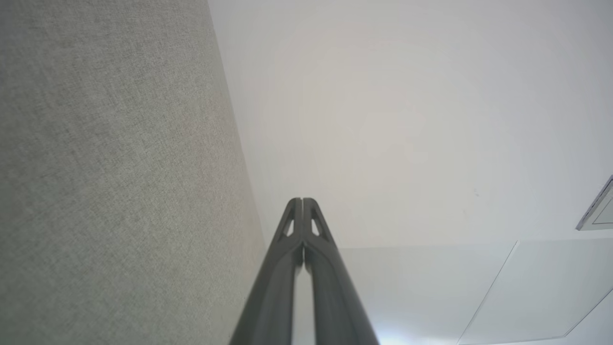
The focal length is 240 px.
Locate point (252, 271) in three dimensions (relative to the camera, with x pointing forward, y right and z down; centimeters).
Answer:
(42.4, -9.6, 19.7)

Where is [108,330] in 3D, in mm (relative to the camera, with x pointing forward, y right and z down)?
(146, -129, 111)

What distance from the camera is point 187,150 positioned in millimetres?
236

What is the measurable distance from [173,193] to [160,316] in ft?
0.340

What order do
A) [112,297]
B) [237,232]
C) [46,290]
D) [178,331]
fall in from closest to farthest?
[46,290] → [112,297] → [178,331] → [237,232]

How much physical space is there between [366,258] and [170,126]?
2.463 feet

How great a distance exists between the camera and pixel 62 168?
0.401 feet

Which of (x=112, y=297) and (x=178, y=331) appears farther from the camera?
(x=178, y=331)

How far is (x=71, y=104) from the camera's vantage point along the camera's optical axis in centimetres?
12.8

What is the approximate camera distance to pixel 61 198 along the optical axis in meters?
0.122

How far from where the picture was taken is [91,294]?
13.6cm

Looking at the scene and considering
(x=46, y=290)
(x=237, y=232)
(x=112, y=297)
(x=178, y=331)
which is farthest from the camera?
(x=237, y=232)

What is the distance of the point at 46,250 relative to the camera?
0.372 ft

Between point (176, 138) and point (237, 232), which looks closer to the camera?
point (176, 138)

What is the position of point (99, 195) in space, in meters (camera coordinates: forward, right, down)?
(0.144, -0.129, 0.021)

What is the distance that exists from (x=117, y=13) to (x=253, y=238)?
0.387 meters

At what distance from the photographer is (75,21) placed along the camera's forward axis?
0.431ft

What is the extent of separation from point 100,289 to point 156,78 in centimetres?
16.2

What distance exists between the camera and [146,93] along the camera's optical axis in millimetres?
186

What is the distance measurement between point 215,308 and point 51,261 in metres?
0.209

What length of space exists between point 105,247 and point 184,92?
0.157 m

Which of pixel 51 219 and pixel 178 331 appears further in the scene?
pixel 178 331

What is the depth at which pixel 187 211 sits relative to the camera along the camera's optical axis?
23.1 cm
